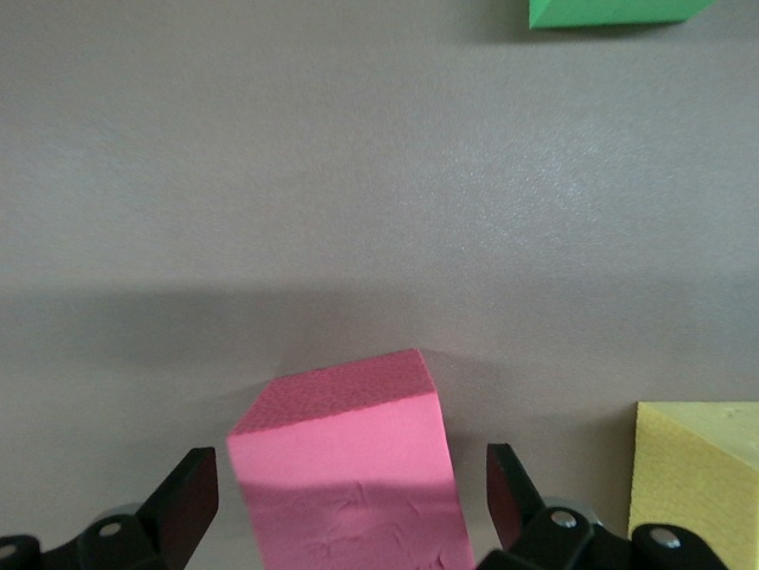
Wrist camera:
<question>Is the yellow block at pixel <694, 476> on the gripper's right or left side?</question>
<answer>Right.</answer>
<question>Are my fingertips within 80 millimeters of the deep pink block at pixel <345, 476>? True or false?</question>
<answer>True.</answer>
